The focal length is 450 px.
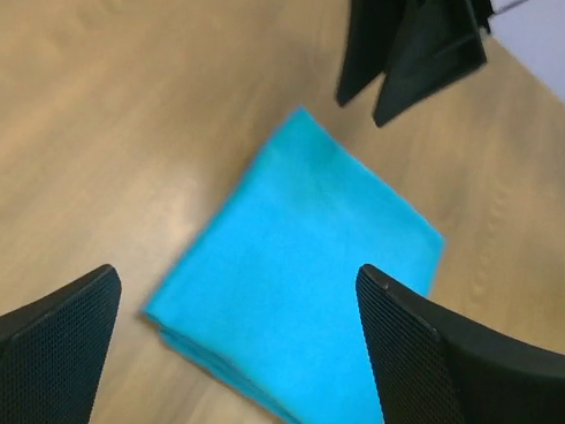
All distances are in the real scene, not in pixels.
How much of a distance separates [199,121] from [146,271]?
142mm

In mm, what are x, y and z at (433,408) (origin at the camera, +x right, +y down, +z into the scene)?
(30, 39, 89)

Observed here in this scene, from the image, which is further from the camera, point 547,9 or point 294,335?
point 547,9

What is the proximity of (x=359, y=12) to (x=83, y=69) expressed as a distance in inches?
8.63

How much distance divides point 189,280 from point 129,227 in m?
0.061

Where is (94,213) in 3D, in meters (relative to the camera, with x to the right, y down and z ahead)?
(-0.136, 0.001, 0.318)

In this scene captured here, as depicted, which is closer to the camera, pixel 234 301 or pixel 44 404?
pixel 44 404

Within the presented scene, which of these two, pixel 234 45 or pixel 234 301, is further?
pixel 234 45

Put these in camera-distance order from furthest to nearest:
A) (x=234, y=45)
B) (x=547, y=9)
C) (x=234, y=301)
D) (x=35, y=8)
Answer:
(x=547, y=9) > (x=234, y=45) > (x=35, y=8) > (x=234, y=301)

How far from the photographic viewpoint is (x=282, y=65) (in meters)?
0.461

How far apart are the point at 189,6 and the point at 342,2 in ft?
0.671

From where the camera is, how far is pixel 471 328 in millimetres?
93

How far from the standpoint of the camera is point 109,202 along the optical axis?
32.6 centimetres

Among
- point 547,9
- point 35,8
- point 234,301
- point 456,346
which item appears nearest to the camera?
point 456,346

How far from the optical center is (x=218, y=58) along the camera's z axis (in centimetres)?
42.4

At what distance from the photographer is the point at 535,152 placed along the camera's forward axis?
0.625 m

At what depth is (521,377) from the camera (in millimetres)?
61

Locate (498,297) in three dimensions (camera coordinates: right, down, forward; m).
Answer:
(0.227, 0.090, 0.485)

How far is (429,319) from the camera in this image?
3.86 inches

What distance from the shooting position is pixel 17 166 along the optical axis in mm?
304

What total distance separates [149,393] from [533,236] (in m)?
0.476

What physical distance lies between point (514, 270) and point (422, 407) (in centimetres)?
47.8

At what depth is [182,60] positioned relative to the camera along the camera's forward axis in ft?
1.325
